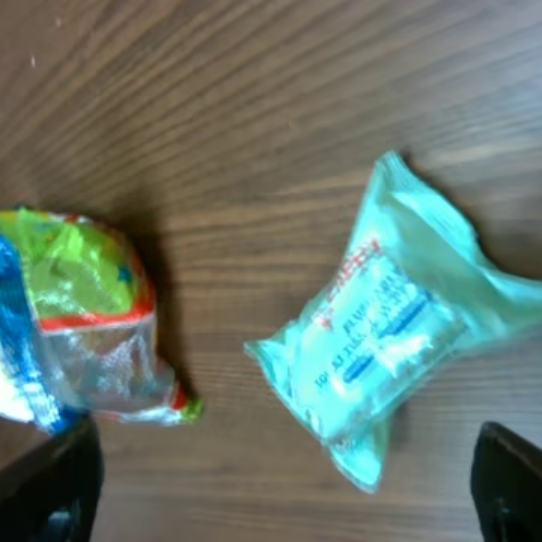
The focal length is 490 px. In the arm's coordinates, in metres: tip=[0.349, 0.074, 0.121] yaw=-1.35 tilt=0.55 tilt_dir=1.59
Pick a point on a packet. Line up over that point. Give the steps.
Packet: pixel (417, 303)
Where the gripper would land: (424, 294)
Offset right in the picture ≈ -0.002 m
Offset up in the picture ≈ -0.004 m
Picture right, in the arm's axes = (cos(yaw), sin(yaw)) = (cos(-1.35), sin(-1.35)) = (0.219, -0.976)
Picture up, in the arm's axes = (-sin(yaw), cos(yaw)) = (0.976, 0.219)
Move = offset right * picture right + offset up * picture up = -0.002 * (0.219, -0.976) + (-0.004) * (0.976, 0.219) = (-0.004, 0.001) m
Goal = tip + move = (0.349, 0.074) + (-0.004, 0.001) = (0.345, 0.075) m
Distance to move = sqrt((-0.004)^2 + 0.001^2) = 0.004 m
Already lined up (within 0.02 m)? 0.004 < 0.02, so yes
